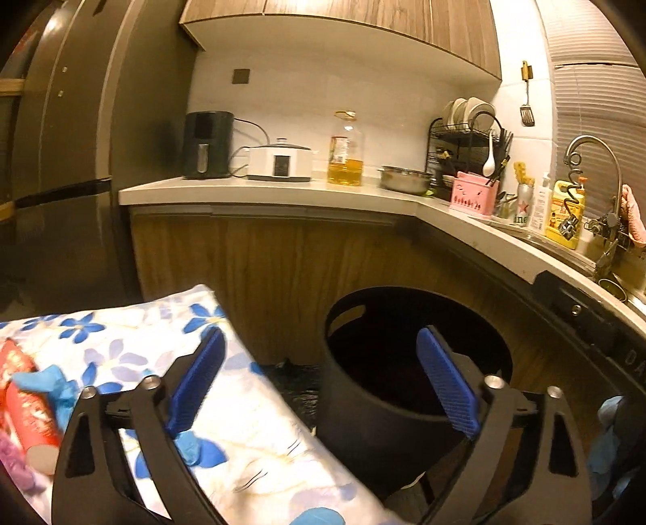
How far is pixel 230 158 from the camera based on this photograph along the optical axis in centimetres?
104.6

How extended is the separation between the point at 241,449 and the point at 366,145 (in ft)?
4.31

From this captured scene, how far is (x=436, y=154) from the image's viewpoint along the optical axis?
46.86 inches

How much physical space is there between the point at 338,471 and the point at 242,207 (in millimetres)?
685

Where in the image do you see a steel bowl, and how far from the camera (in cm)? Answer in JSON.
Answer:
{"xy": [405, 179], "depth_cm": 103.3}

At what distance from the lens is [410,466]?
18.0cm

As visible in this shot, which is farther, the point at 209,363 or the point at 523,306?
the point at 523,306

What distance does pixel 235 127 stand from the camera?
104.7 centimetres

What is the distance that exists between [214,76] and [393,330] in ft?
4.52

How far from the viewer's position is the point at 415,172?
102.1cm

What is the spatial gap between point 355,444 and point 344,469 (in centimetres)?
2.9

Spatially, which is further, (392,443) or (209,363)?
(392,443)

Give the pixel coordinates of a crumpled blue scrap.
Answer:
(52,385)

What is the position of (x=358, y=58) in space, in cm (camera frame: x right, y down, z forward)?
(19.8, -109.3, 98.1)

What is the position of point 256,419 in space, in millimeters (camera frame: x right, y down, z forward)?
(-66, 157, 213)

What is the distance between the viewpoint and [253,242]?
0.74 meters

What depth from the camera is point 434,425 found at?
142mm

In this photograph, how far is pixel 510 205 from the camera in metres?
0.85

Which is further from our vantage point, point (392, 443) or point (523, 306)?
point (523, 306)
